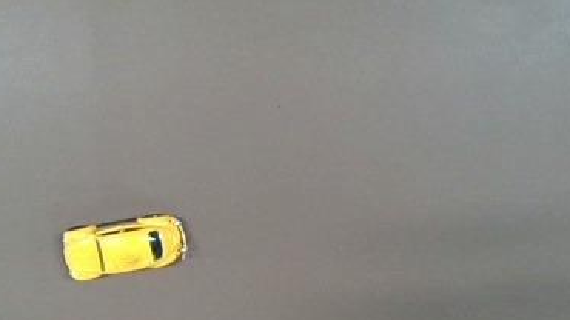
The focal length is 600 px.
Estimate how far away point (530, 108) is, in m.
0.524
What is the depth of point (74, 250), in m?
0.527
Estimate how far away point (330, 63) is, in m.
0.523
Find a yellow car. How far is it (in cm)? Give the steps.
Pixel: (122, 246)
Edge pixels: (65, 256), (184, 236)
Span in pixels = √((184 - 65)² + (256 - 236)²) = 121 px
Real span ≈ 10.6 cm
Depth = focal length × real span / span in pixels = 600 × 10.6 / 121 = 52.6 cm
